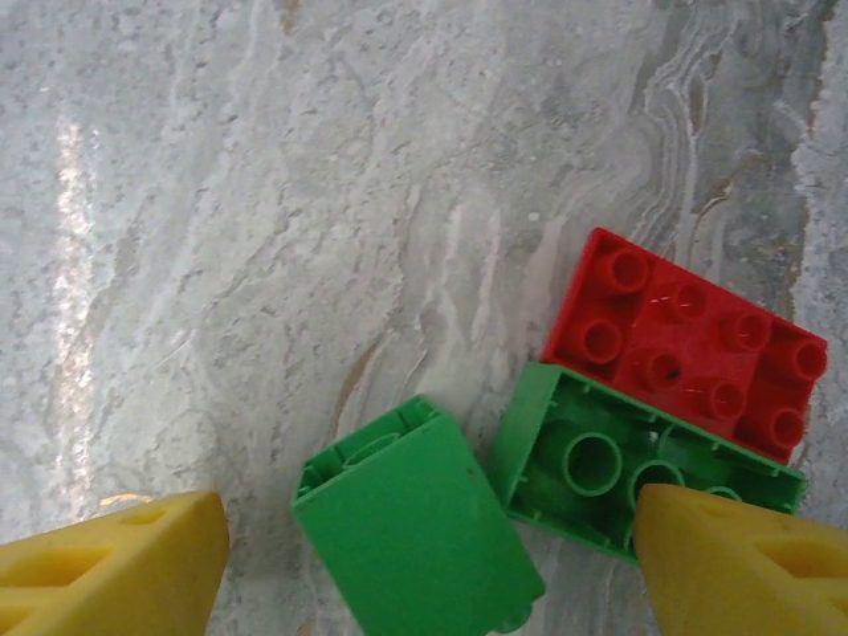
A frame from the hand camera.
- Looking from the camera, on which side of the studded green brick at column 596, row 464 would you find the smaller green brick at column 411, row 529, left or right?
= left
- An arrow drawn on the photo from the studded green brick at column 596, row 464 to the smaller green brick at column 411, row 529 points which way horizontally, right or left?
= left
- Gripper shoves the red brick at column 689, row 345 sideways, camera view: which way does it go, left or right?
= right
